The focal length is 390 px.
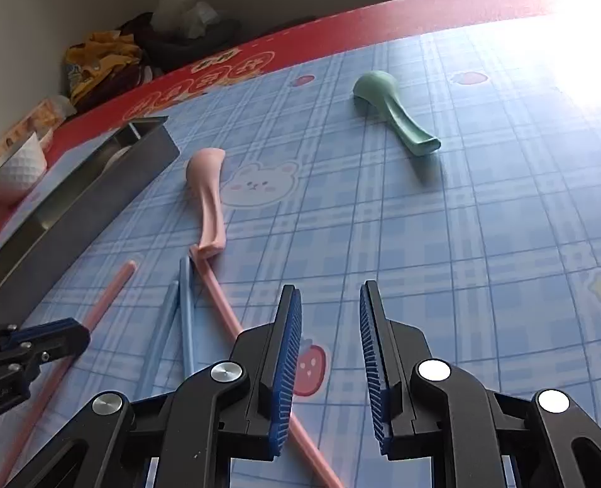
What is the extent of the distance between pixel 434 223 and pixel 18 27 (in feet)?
4.233

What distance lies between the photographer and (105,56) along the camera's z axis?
0.999m

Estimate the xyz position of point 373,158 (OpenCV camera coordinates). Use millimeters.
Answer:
(47, -55, 243)

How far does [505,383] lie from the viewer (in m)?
0.121

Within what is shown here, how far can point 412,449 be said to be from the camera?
0.067 meters

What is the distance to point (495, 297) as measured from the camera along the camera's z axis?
146 millimetres

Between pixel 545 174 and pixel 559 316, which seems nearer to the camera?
pixel 559 316

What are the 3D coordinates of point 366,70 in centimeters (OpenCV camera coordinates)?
(6.3, -16.7, 34.4)

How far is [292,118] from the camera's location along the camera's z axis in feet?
1.076

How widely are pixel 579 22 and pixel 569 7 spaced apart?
60 millimetres

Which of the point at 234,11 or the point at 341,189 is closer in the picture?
the point at 341,189

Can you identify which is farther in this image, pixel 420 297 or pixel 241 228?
pixel 241 228

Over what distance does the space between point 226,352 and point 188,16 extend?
46.65 inches

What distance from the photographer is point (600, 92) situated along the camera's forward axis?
19.7 cm

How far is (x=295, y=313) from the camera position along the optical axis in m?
0.111

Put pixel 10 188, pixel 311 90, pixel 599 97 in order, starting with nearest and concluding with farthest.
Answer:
pixel 599 97 < pixel 311 90 < pixel 10 188

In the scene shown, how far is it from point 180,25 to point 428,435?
130.7cm

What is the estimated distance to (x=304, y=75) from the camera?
1.288 feet

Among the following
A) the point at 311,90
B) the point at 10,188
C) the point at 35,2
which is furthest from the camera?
the point at 35,2

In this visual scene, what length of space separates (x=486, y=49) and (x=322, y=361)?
0.307 metres

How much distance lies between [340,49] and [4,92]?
99.7 cm

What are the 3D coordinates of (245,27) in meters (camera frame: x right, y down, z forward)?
(-0.211, -0.774, 1.237)

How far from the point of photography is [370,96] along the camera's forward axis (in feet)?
0.919
